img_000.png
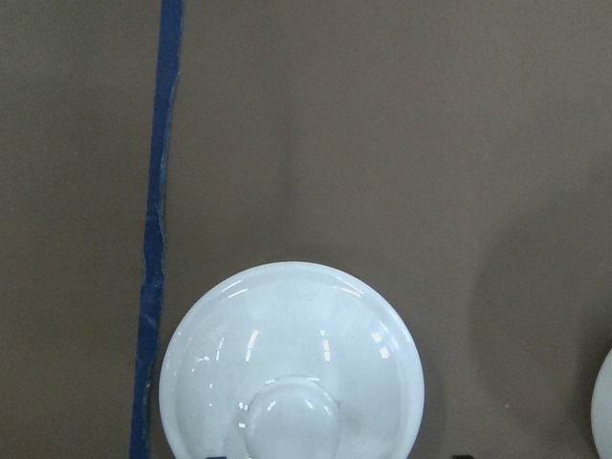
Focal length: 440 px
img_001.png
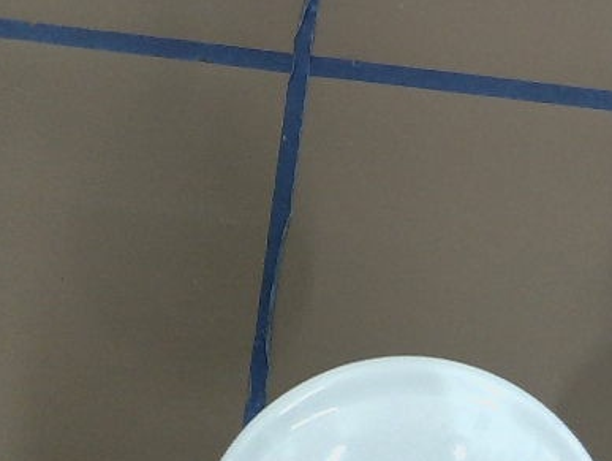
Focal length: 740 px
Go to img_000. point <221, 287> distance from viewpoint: 17.9 centimeters
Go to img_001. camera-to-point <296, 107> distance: 35.7 centimeters
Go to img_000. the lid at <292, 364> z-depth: 17.5 centimeters
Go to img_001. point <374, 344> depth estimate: 34.7 centimeters
